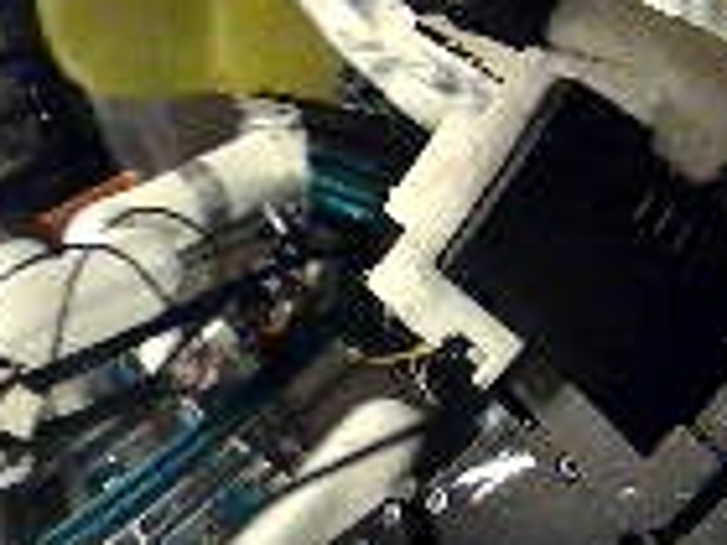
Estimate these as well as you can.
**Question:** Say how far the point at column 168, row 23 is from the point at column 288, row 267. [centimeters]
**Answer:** 70.6 cm

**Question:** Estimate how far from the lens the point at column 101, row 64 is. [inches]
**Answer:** 26.5 in

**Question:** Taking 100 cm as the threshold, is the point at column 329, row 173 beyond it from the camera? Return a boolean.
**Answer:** false

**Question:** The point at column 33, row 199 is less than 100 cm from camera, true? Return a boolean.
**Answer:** false

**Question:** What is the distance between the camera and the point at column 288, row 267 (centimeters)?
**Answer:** 46.1 cm

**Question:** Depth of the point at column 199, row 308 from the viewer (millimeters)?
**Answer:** 361 mm

